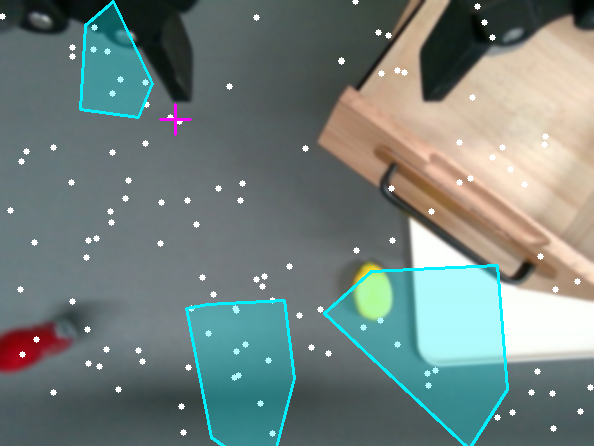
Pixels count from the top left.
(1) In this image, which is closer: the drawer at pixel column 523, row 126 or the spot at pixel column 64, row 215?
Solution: The drawer at pixel column 523, row 126
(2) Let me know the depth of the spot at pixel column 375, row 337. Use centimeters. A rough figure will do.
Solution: Approximately 61 centimetres
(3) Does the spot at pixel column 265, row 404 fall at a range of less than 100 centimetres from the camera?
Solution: Yes
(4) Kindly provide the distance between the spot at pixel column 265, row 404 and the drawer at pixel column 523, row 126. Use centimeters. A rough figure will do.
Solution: Approximately 50 centimetres
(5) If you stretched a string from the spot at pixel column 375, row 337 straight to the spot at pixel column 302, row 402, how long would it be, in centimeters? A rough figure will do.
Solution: Approximately 15 centimetres
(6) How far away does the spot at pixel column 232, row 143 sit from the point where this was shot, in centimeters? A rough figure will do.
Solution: Approximately 63 centimetres
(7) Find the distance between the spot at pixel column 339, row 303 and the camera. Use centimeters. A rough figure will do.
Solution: Approximately 61 centimetres
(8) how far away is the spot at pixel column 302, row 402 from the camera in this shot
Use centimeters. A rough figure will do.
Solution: Approximately 59 centimetres
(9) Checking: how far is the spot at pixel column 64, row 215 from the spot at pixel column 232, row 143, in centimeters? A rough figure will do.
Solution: Approximately 29 centimetres
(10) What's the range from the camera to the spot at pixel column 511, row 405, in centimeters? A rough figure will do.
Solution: Approximately 61 centimetres
